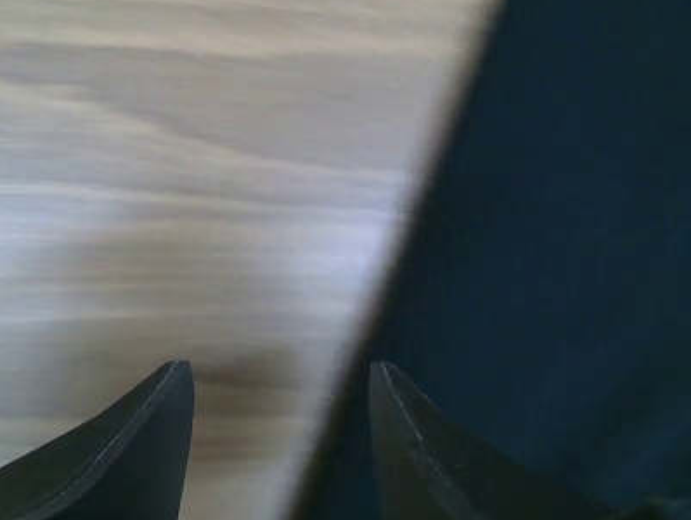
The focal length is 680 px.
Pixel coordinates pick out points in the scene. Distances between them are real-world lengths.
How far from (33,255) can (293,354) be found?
0.232ft

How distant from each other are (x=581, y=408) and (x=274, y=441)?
0.295ft

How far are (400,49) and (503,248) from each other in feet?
0.20

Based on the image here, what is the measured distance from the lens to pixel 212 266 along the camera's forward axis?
17.5 cm

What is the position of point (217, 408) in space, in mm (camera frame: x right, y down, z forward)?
(-34, 39, 175)

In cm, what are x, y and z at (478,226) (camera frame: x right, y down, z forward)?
(3.7, -0.9, 19.4)

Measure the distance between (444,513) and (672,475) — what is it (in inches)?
6.59

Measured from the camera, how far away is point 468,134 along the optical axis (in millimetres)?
195

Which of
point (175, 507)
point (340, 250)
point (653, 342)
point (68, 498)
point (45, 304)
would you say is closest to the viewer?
point (68, 498)

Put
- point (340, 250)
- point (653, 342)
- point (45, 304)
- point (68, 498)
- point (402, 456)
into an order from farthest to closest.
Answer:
point (653, 342) → point (340, 250) → point (45, 304) → point (402, 456) → point (68, 498)

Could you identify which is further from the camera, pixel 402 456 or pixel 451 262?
pixel 451 262

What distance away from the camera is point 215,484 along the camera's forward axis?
175 millimetres

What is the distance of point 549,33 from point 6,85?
14.8 cm

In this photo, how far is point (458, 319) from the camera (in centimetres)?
19.1

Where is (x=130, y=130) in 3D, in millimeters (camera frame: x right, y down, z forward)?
(-54, -32, 170)

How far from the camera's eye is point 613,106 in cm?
20.4

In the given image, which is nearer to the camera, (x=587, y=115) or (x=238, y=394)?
(x=238, y=394)

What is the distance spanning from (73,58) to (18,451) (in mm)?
98

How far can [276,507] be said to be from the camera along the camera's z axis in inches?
7.08

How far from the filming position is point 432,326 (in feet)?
0.62

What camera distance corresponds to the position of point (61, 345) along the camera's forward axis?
0.16 m

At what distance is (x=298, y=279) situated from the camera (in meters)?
0.18

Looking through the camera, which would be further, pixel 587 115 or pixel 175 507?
pixel 587 115
